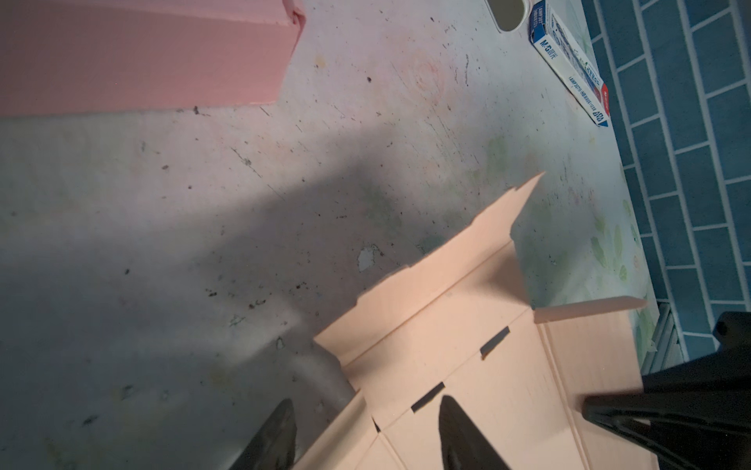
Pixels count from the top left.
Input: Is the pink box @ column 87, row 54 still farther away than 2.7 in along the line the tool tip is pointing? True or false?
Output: False.
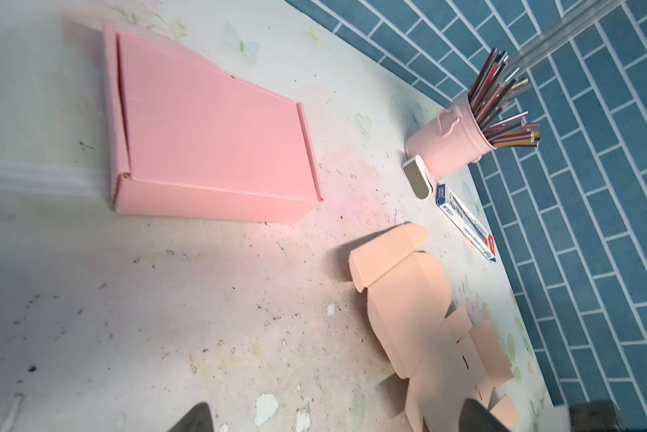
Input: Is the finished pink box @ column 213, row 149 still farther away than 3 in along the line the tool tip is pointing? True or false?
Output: True.
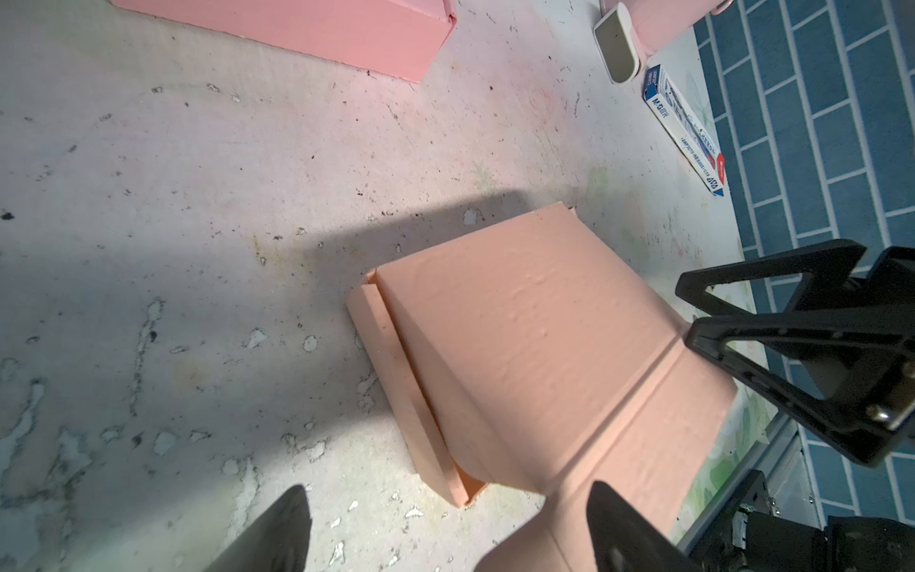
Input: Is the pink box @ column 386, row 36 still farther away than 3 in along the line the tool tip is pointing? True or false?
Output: True.
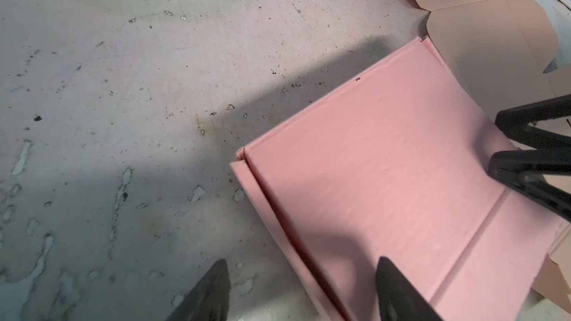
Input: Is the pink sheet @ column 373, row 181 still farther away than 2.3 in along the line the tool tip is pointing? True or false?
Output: False.
